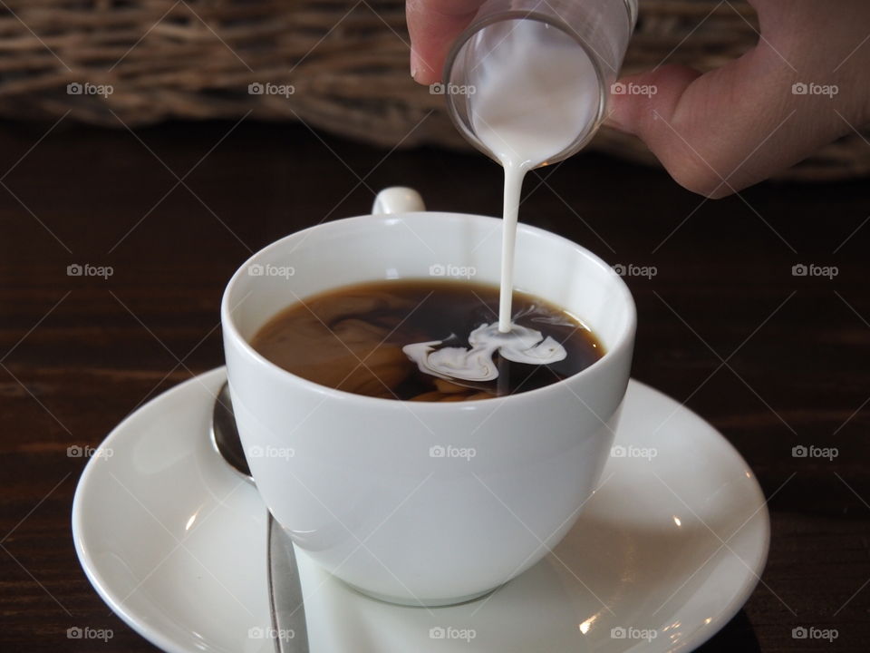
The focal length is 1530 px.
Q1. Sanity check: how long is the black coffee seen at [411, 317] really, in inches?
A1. 3.0

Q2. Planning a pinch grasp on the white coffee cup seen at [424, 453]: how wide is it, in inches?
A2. 3.2

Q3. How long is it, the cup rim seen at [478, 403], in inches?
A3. 3.2

